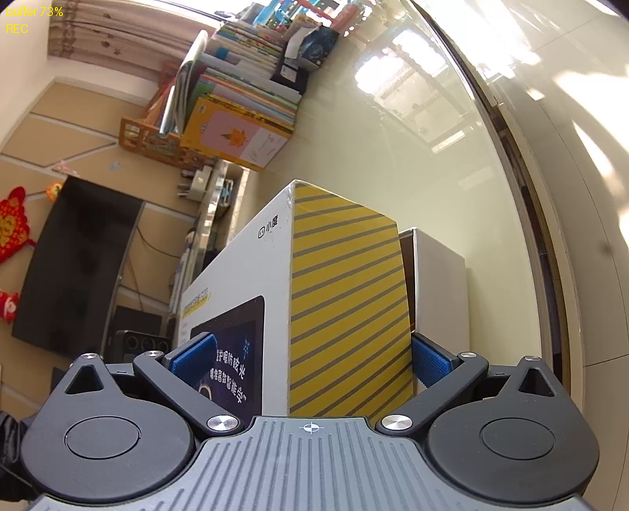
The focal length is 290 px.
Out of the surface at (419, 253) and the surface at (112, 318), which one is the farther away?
The surface at (112, 318).
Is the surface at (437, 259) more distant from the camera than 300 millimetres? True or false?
False.
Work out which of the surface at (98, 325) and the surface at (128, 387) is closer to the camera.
The surface at (128, 387).
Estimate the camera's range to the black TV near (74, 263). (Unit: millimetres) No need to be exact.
Roughly 1277 millimetres.
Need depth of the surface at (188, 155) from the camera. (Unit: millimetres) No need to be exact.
Roughly 1807 millimetres.
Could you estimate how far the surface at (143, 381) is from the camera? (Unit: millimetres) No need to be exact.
Roughly 73 millimetres.
